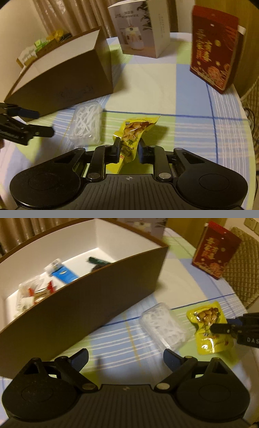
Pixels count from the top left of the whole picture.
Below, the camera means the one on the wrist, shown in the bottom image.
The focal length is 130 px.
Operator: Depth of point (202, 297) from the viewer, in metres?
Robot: Roughly 0.28 m.
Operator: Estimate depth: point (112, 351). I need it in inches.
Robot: Roughly 8 in.
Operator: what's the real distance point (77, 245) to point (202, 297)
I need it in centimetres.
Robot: Roughly 37 cm.
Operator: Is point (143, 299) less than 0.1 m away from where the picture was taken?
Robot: No.
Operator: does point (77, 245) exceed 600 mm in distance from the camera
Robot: No.
